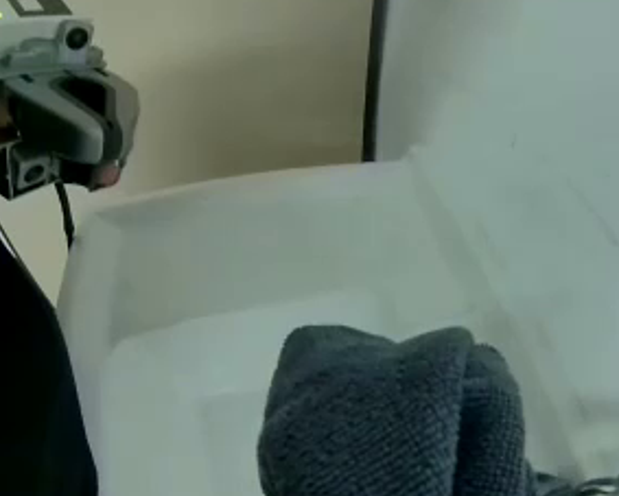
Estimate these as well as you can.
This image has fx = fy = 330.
[request] i need the depth for the cloth @ (388, 446)
Measure in centimeters. Digits only.
[reply] 5.6
[request] what is distance of the spot at (383, 470) to the camera
Measure in centimeters. Digits only.
[reply] 5.3
[request] What depth does the camera see the spot at (574, 160) at? Measure in centimeters. Digits only.
[reply] 22.7
